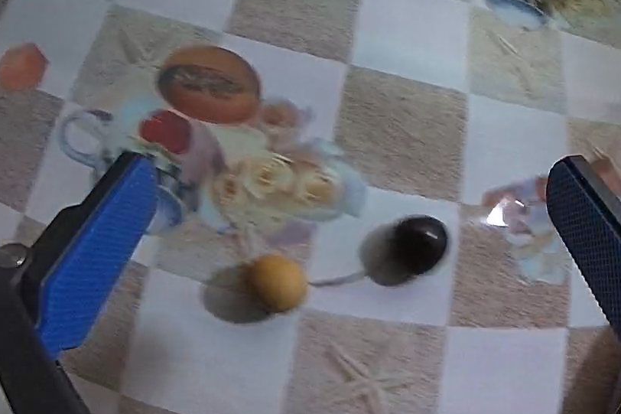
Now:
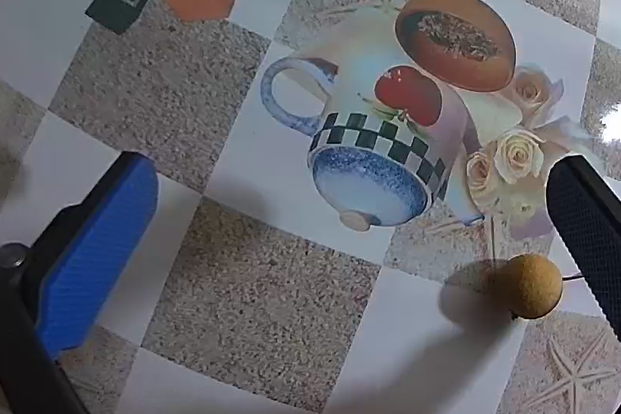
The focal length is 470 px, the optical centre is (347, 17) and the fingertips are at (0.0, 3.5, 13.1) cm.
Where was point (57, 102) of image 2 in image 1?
out of view
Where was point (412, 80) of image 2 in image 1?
[168, 120]
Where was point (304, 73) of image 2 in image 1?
[87, 122]
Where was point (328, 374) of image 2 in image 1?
[118, 356]
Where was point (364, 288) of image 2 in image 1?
[137, 284]
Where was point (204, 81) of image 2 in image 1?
[22, 133]
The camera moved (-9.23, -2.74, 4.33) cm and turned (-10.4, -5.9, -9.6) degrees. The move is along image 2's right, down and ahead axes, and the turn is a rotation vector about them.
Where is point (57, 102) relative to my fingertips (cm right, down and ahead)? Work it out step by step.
Match in image 1: out of view, so can't triangulate
Depth ≈ 14.8 cm
Right of the camera ≈ -10.7 cm
Down from the camera ≈ 3.1 cm
From the fingertips = (right, down, depth) - fingertips = (-10.7, 3.1, 14.8) - (0.0, 3.5, 13.1) = (-10.7, -0.4, 1.7) cm
Would the fingertips close on that exact spot? no
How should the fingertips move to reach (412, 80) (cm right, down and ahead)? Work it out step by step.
Match in image 1: (168, 120)
Lens distortion: too large to triangulate
Depth ≈ 17.7 cm
Right of the camera = (x - centre x) × depth / focal length = (412 - 347) × 17.7 / 470 = 2.4 cm
Down from the camera = (y - centre y) × depth / focal length = (80 - 17) × 17.7 / 470 = 2.4 cm
From the fingertips = (right, down, depth) - fingertips = (2.4, 2.4, 17.7) - (0.0, 3.5, 13.1) = (2.4, -1.1, 4.6) cm
Would the fingertips close on that exact spot? no
